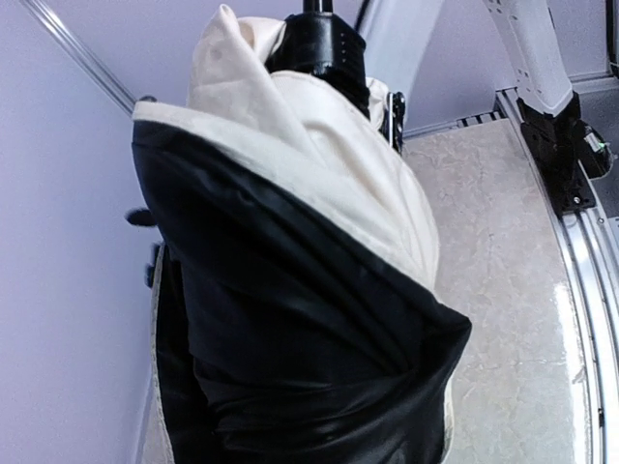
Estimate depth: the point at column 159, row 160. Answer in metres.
0.052 metres

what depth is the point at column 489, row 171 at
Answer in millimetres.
503 millimetres

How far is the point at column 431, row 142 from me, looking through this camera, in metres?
0.598 metres

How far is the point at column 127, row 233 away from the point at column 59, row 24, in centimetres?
49.3 centimetres

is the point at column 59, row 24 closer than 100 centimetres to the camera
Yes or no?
Yes

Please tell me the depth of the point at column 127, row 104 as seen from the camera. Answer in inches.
26.3 inches

